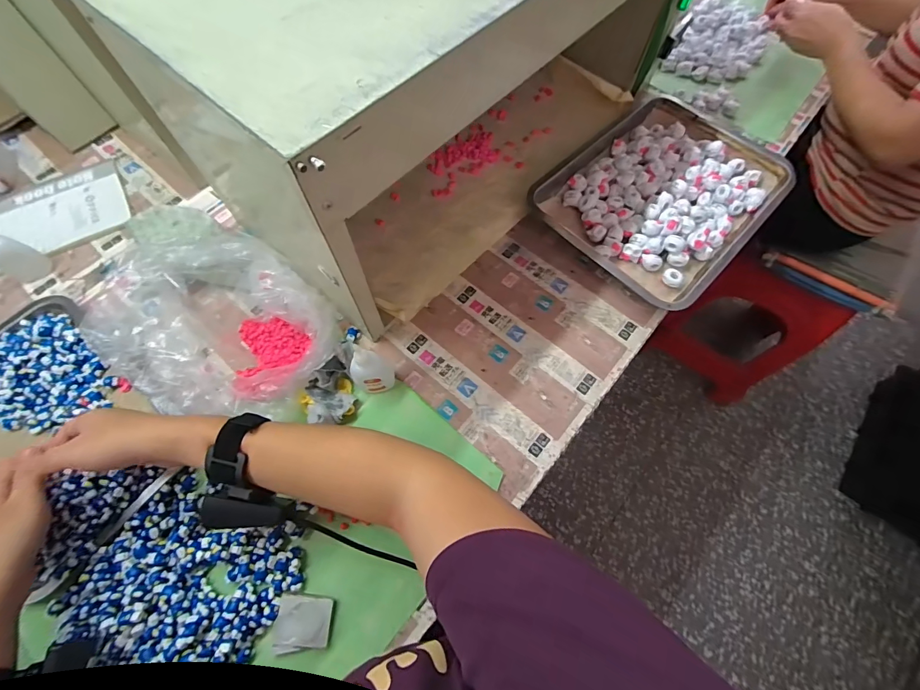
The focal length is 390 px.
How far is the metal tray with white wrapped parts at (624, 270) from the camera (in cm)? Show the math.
Endpoints: (722, 127), (603, 269)
True size ≈ 26.6 cm
Apparent size = √((722 − 603)² + (269 − 127)²) = 185 px
Depth = focal length × true size ÷ apparent size = 390 × 26.6 ÷ 185 = 56.1 cm
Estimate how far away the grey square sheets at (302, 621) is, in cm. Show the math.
Endpoints: (272, 625), (331, 625)
True size ≈ 5.6 cm
Apparent size = 331 − 272 = 59 px
Depth = focal length × true size ÷ apparent size = 390 × 5.6 ÷ 59 = 37.0 cm
